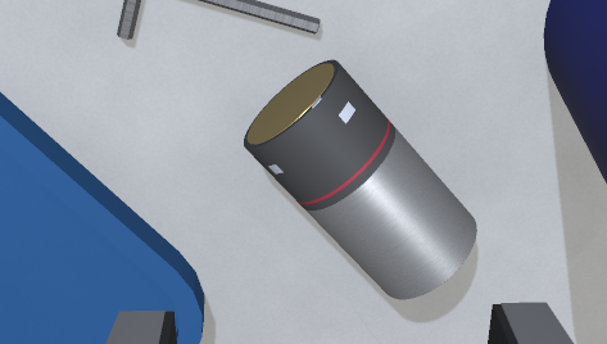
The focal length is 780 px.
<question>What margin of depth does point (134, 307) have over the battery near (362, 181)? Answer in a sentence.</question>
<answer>Depth difference is 48 mm.</answer>
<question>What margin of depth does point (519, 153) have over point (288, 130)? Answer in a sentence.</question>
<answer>Depth difference is 42 mm.</answer>
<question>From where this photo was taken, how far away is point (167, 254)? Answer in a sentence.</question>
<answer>The camera is 232 mm from point (167, 254).</answer>
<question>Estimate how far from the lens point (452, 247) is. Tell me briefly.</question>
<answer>About 207 mm.</answer>
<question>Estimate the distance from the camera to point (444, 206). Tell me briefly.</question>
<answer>Looks like 208 mm.</answer>
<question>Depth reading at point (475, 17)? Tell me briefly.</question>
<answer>212 mm from the camera.</answer>
